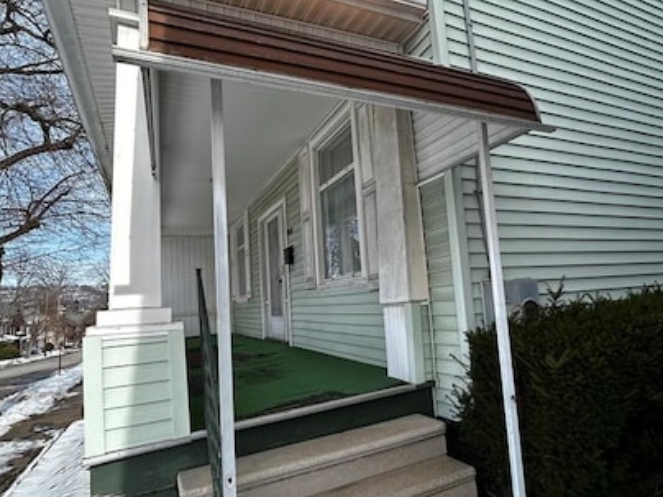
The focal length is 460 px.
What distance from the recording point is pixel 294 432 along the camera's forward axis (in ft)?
9.73

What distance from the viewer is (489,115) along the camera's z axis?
2.42 meters

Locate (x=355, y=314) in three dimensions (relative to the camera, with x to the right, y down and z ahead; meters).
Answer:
(0.26, 0.69, 4.72)

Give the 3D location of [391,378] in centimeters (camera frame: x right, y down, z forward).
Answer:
(50, 106, 369)

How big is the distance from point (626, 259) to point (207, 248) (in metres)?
8.76

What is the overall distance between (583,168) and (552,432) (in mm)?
2820

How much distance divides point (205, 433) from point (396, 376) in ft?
5.12

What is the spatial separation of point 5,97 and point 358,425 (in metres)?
13.2

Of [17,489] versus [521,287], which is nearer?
[521,287]

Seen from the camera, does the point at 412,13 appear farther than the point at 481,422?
Yes

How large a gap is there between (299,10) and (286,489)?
3471mm

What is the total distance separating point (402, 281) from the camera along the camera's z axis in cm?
350

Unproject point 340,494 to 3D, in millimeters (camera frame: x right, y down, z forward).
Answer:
(62, 1436, 2644)

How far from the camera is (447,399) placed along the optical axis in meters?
3.34

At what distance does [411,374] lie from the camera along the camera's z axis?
3.48m

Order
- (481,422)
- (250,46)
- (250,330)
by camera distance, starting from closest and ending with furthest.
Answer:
(250,46) → (481,422) → (250,330)

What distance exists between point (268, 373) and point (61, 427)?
8.25 m

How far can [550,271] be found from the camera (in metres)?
3.81

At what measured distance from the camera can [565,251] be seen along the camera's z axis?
3933 mm

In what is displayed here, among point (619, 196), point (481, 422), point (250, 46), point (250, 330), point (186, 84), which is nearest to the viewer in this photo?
point (250, 46)

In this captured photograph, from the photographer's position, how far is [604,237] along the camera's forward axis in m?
4.20

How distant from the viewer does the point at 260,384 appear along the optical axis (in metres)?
3.88

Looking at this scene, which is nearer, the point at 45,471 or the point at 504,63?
the point at 504,63
